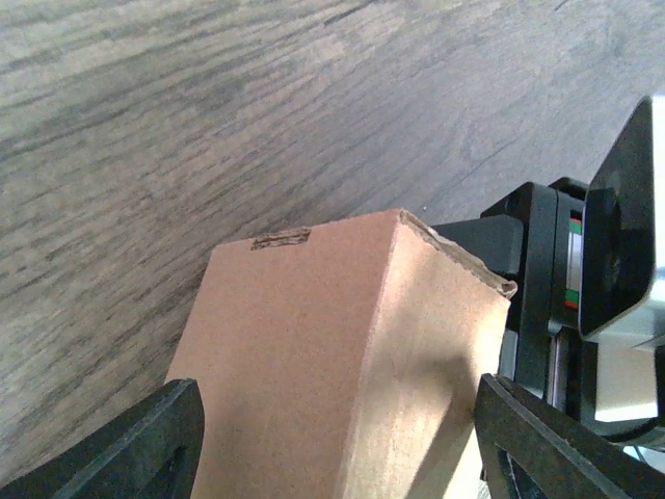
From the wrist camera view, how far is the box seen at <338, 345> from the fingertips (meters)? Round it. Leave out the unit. 0.02
